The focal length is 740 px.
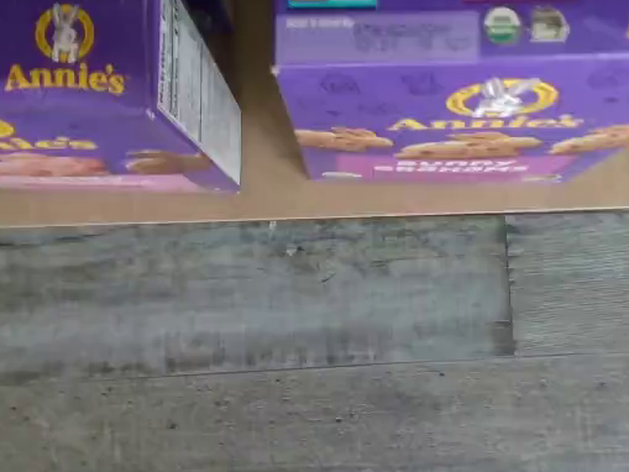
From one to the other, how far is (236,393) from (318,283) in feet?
0.280

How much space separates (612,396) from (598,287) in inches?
2.69

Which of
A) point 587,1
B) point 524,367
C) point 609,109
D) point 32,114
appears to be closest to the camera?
point 587,1

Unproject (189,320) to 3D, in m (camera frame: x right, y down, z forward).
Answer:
(-0.078, 0.053, 0.474)

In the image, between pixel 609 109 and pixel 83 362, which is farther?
pixel 83 362

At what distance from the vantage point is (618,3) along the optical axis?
8.03 inches

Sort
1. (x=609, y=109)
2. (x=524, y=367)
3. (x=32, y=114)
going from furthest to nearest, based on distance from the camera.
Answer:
(x=524, y=367) > (x=609, y=109) > (x=32, y=114)

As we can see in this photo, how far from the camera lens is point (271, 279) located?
1.556 feet

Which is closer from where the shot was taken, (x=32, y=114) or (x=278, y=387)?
(x=32, y=114)

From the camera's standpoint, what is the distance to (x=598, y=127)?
27.1 centimetres

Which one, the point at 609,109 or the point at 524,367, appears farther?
the point at 524,367

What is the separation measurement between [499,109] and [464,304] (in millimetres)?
240

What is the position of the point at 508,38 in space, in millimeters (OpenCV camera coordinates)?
(54, -55, 206)

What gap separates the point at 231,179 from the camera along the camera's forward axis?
1.223 feet

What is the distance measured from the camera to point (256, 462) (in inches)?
18.19

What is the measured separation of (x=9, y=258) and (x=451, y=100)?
1.135ft

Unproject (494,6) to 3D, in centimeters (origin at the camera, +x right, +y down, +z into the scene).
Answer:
(5.0, -6.3, 20.6)

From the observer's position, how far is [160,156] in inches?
11.17

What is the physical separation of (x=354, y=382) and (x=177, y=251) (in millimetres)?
139

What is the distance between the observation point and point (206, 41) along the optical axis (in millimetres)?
419

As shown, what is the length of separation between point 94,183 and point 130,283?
5.36 inches

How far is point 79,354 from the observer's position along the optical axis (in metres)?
0.475

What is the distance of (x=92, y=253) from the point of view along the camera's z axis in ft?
1.580
